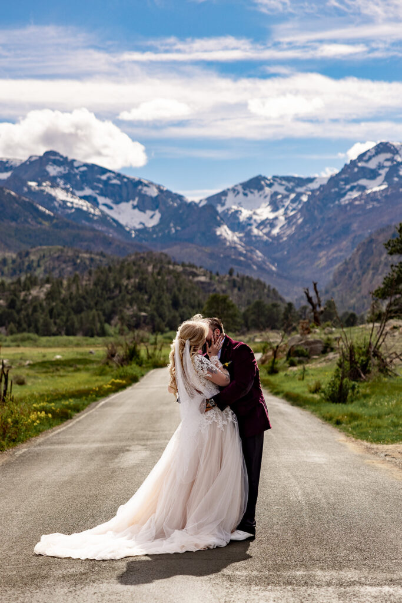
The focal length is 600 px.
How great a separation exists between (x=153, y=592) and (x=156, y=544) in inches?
57.3

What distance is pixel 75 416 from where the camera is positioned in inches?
925

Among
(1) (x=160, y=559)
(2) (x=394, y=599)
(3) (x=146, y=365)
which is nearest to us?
(2) (x=394, y=599)

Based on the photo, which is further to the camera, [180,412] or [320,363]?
[320,363]

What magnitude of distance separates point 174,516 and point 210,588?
1.79 metres

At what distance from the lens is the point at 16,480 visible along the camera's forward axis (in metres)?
11.5

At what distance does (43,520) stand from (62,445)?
783 cm

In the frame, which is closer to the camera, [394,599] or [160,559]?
[394,599]

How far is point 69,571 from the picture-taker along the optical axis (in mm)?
6156

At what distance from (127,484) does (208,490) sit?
3547mm

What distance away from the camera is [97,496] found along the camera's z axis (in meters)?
9.70

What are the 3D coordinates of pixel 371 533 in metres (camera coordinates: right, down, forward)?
(2.02, 2.75, 7.15)

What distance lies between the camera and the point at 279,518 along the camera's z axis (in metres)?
7.98

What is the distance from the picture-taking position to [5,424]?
16672 millimetres

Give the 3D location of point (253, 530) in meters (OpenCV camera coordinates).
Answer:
(0.64, 2.78, 7.31)

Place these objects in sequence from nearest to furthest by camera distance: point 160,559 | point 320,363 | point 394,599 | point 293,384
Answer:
point 394,599 → point 160,559 → point 293,384 → point 320,363

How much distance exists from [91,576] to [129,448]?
8808 millimetres

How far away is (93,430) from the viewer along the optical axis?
18.7 m

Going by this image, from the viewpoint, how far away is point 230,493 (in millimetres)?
7289

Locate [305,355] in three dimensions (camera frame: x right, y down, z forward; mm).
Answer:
(8006, 4139, 46281)

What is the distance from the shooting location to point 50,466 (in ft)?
42.1

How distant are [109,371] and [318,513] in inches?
1695

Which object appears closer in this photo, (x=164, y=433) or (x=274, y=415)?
(x=164, y=433)
